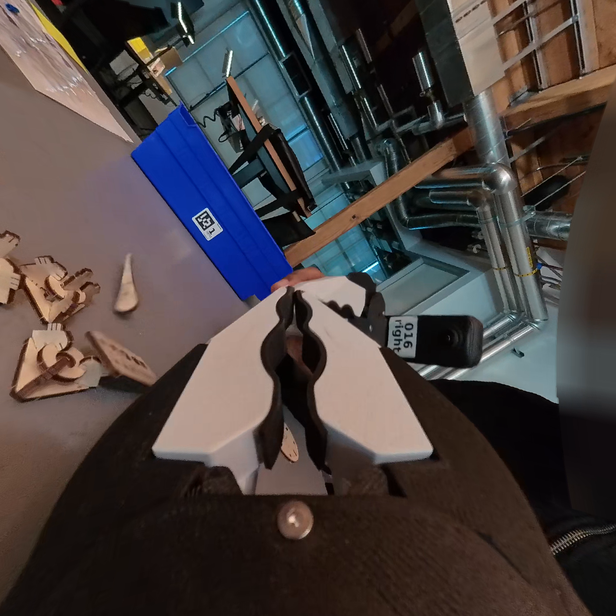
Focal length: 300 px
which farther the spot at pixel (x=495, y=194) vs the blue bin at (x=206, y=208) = spot at pixel (x=495, y=194)
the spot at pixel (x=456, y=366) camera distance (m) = 0.243
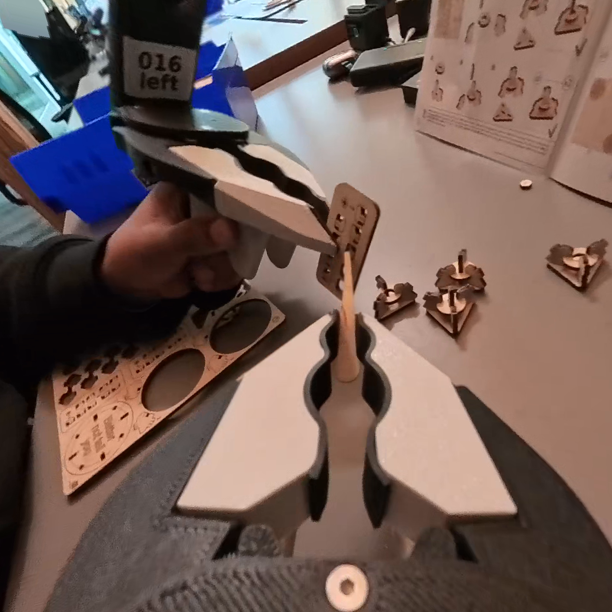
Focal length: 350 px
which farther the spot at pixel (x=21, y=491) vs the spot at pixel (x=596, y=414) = spot at pixel (x=21, y=491)
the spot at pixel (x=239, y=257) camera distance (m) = 0.212
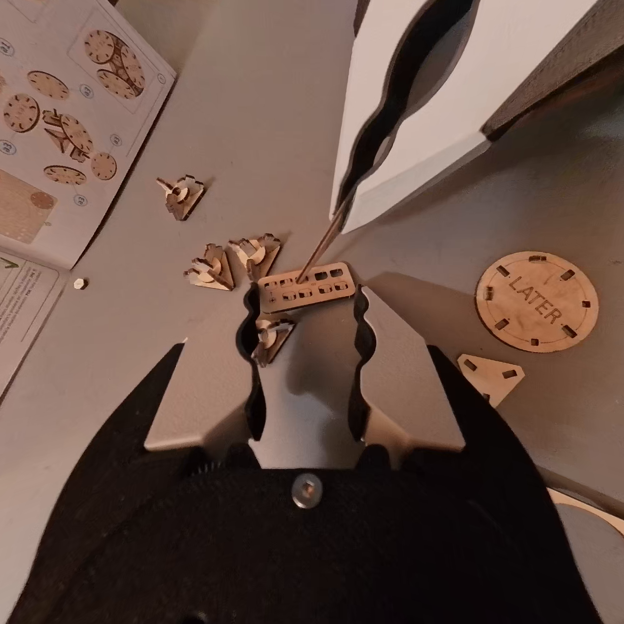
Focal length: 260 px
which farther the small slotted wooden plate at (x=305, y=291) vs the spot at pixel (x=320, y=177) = spot at pixel (x=320, y=177)
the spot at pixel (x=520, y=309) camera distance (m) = 0.134
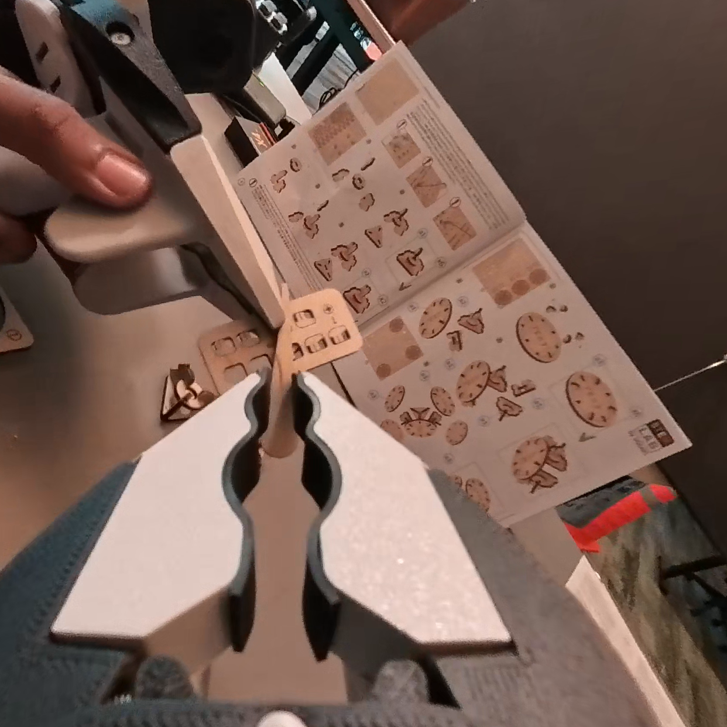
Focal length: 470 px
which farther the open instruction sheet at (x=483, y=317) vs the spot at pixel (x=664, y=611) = spot at pixel (x=664, y=611)
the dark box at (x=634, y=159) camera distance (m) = 0.392
